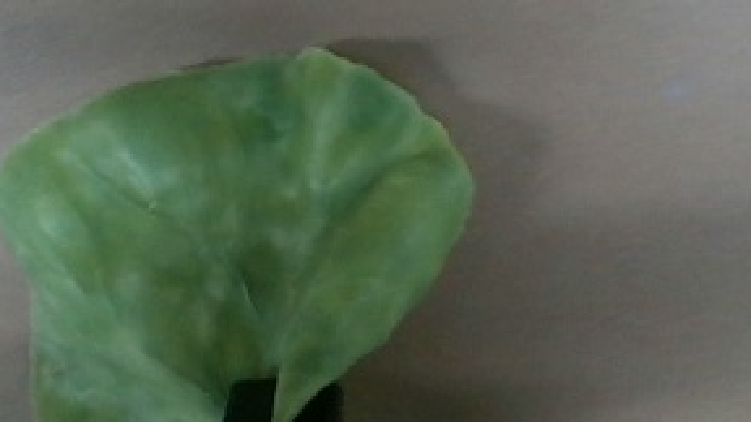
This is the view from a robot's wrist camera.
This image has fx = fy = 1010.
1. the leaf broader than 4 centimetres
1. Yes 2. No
1
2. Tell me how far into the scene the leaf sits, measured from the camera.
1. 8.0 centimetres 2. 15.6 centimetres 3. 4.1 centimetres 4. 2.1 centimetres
2
